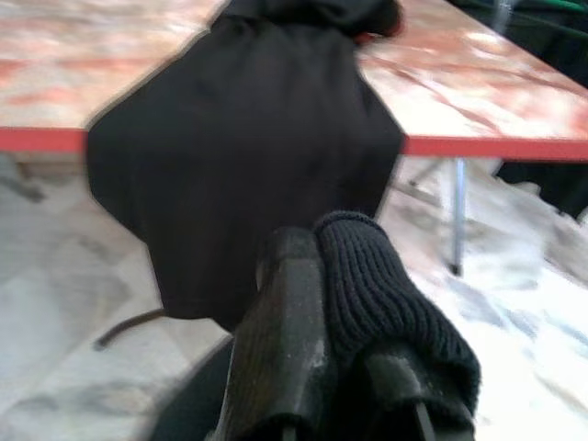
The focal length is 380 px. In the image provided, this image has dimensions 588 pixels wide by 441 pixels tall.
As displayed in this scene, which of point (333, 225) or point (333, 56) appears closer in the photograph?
point (333, 225)

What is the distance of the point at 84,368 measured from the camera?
82.9 centimetres

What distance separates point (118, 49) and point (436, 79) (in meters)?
0.284

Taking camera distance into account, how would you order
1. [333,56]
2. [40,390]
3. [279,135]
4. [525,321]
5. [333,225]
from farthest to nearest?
[525,321]
[40,390]
[333,56]
[279,135]
[333,225]

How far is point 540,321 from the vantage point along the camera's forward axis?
994 mm

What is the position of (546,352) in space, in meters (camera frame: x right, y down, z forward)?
(0.624, 0.333, 0.931)

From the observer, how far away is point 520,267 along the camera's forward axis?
113.5 cm

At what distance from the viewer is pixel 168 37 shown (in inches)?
14.20

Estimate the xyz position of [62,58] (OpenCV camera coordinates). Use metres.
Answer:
(-0.195, -0.134, 0.306)

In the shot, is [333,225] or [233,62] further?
[233,62]

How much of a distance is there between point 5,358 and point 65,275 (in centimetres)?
23.5

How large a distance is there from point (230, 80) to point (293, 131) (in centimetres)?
6.6

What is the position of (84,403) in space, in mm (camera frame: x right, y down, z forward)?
(-452, 392, 787)

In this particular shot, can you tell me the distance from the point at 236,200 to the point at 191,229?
0.149 ft

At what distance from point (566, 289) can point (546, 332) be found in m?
0.194

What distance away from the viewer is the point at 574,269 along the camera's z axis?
3.756 feet

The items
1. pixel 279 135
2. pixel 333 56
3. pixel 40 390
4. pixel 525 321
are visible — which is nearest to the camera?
pixel 279 135

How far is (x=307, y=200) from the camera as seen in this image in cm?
26.0

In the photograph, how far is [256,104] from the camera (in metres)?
0.246

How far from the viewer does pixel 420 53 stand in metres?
0.377

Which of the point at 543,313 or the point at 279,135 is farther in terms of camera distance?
the point at 543,313

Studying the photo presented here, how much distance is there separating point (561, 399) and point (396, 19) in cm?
92.3

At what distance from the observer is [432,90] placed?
1.012 feet
